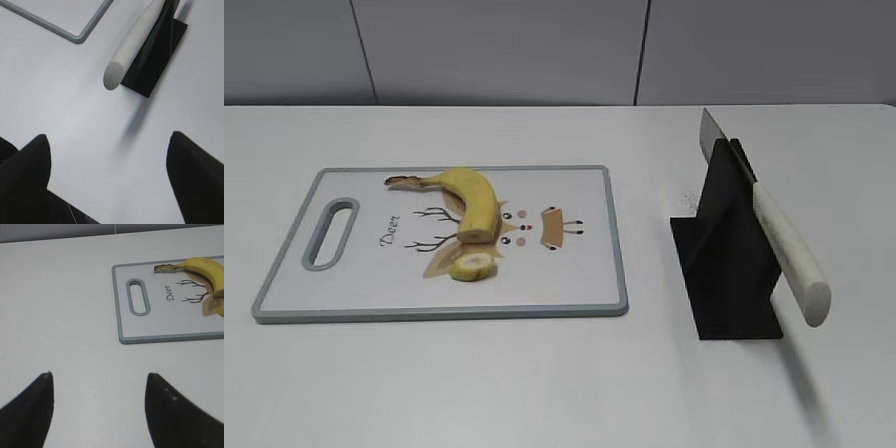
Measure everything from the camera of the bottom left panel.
Could you estimate how far the board near (163,324) is from the camera, in millimeters? Return JSON.

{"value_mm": 422}

Along the gripper's pointing direction, would the banana near (213,271) lie beyond a 190 millimeters advance? Return JSON.

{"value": true}

What move in the plane normal to the approach direction makes the tool tip face the banana near (213,271) head-on, in millimeters? Return JSON. Count left and up as positive.

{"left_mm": -232, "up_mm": 18}

Is the target, the board near (163,324), left or right of where the fingers are? Return JSON.

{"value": "right"}

